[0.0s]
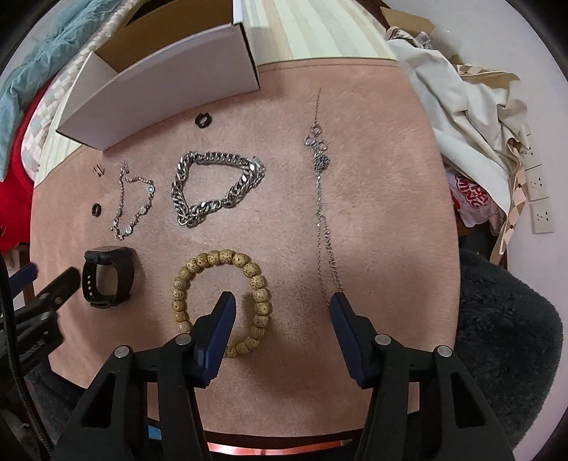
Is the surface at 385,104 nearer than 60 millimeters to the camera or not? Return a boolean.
false
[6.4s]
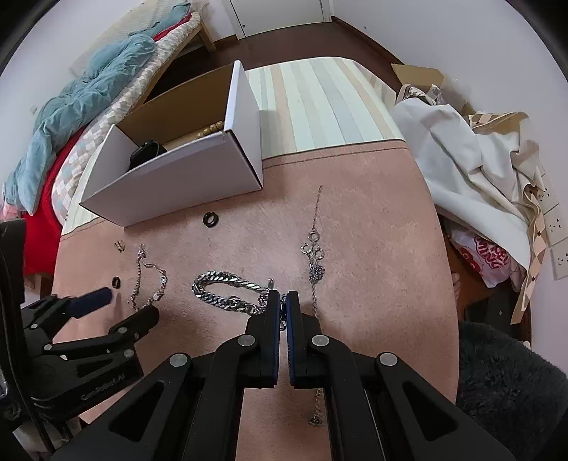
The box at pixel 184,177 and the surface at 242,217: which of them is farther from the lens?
surface at 242,217
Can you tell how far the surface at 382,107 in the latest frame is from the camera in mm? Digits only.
189
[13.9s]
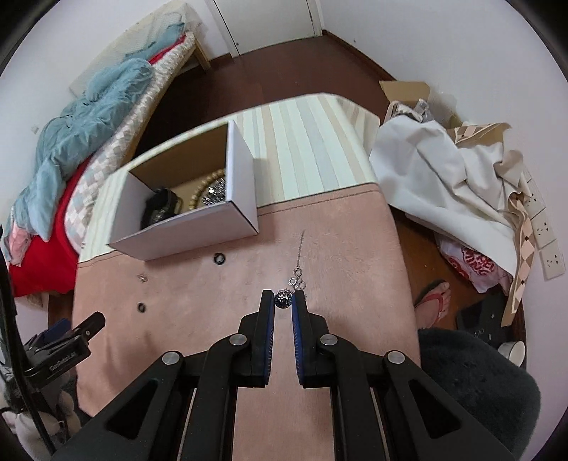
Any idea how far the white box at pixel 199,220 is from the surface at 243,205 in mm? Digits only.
44
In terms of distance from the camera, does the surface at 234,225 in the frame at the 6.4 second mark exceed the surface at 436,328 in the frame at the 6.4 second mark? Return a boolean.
true
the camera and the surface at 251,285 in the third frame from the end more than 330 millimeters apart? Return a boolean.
false
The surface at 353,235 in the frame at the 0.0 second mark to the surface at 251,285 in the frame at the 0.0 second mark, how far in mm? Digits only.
73
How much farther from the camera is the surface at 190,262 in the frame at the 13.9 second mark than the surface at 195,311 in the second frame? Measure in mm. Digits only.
87
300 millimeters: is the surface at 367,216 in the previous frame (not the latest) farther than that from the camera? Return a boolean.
false
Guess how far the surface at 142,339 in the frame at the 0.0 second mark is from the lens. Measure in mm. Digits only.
148
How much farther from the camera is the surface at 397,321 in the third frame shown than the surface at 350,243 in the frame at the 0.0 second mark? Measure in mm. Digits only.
35
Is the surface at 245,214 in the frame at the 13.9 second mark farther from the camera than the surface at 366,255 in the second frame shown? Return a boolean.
true
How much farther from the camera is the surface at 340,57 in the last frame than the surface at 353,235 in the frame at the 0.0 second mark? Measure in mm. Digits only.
1010
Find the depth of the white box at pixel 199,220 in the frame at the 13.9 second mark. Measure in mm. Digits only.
191
